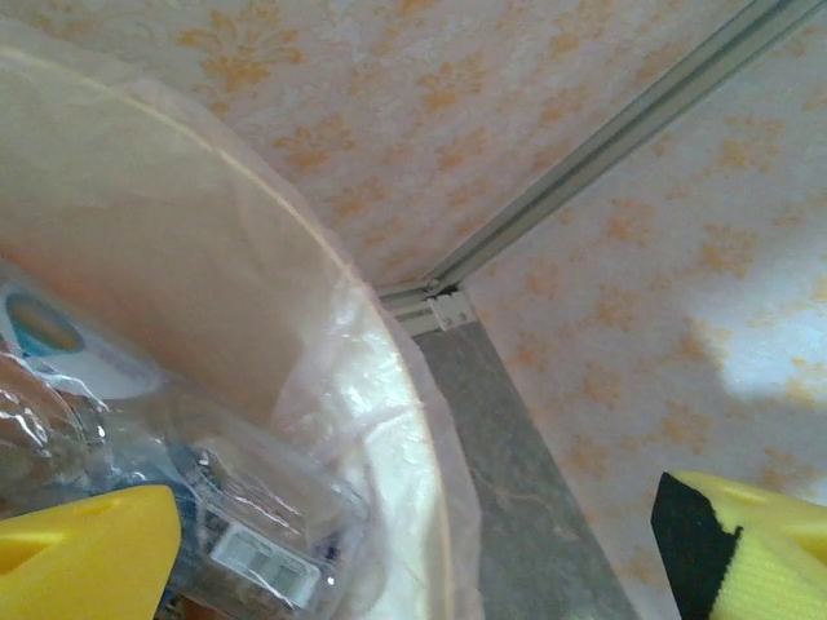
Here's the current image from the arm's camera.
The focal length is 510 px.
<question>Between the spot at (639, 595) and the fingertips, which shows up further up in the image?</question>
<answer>the fingertips</answer>
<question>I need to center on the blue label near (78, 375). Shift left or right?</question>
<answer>left</answer>
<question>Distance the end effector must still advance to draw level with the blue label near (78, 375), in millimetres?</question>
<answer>70</answer>
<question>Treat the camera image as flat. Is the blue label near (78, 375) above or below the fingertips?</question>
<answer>above</answer>
